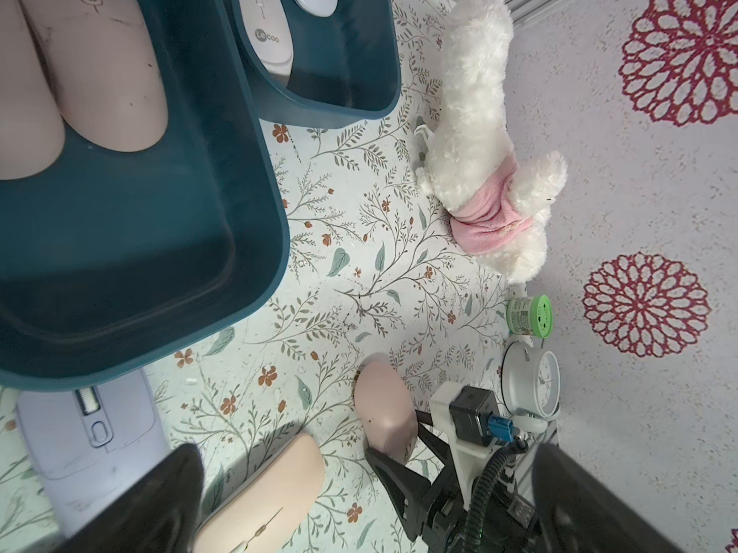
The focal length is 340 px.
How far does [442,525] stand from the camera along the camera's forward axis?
0.915ft

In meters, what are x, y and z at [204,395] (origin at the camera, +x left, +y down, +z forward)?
(0.122, 0.083, 0.255)

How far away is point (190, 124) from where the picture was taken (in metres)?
0.253

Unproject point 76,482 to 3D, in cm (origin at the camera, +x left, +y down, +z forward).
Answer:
(14.9, 9.8, 17.6)

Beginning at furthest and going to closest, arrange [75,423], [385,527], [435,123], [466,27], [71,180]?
[435,123]
[385,527]
[466,27]
[71,180]
[75,423]

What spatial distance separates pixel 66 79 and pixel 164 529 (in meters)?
0.238

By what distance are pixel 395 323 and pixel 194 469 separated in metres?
0.309

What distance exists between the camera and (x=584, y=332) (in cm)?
63.0

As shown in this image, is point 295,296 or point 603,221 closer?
point 295,296

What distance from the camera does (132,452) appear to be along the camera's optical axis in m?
0.194

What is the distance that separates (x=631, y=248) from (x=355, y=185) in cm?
49.8

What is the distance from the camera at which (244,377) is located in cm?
27.6

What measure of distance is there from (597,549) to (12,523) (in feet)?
0.901

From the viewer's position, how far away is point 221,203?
26.5cm

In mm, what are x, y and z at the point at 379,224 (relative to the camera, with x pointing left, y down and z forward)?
(-11, -55, 376)

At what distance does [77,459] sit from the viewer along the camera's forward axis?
17.8 centimetres

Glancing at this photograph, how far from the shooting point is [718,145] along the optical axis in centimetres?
47.1

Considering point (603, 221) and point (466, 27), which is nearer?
point (466, 27)

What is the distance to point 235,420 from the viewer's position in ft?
0.884

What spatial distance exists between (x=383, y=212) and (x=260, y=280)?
0.608 feet

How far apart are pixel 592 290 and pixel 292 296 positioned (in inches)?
22.18

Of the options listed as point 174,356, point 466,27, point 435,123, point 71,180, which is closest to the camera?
point 71,180

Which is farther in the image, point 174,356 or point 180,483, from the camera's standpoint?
point 174,356
